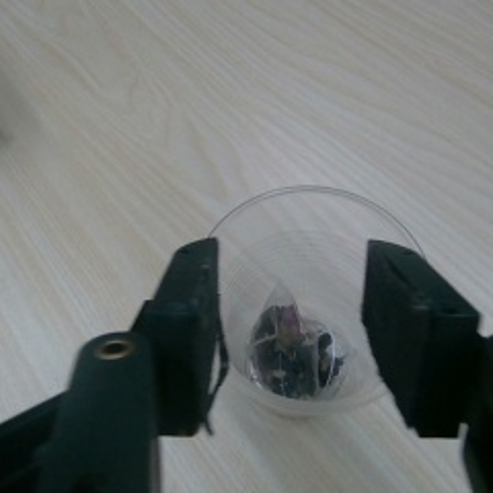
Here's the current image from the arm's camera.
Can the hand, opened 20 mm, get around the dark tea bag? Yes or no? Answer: No
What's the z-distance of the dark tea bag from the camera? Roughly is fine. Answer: About 209 mm.
